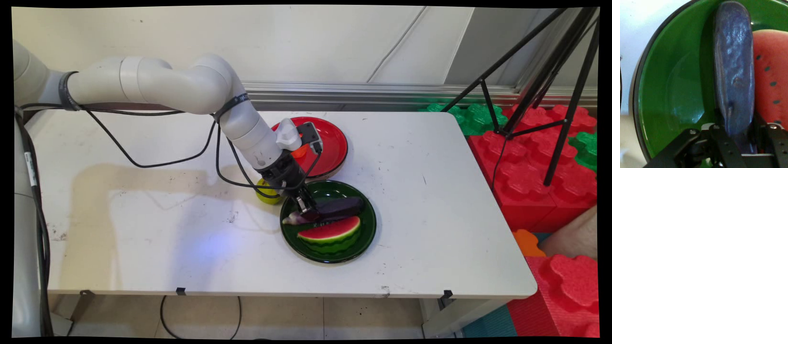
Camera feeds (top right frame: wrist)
Prompt: Give the 3D distance separating the green plate located at (660, 105) and the watermelon slice located at (778, 73). (in inches) A rough figure will do. Leave out the unit.
Response: 5

Prompt: Looking at this photo, is the point at (752, 11) farther from the camera than the purple eggplant located at (734, 66)? Write 1 for yes and 0 for no.
Response: 1

Prompt: How far off is the green plate located at (660, 105) from whoever took this picture in inches? A rough figure will do. Leave out the unit.
Response: 8

Prompt: If I'm looking through this camera, how far away is the watermelon slice located at (778, 73) in inches? A rough figure will do. Leave out the unit.
Response: 8

Prompt: Along the viewing direction, how far away is the point at (734, 127) in inches? A rough figure will do. Leave out the unit.
Response: 7

Prompt: please estimate depth for the point at (711, 141)
(in inches) A rough figure will do. Leave out the unit.
Response: 5

Prompt: How far away does the point at (663, 91) sit from the point where this was shot in inches? A rough figure will do. Leave out the unit.
Response: 8

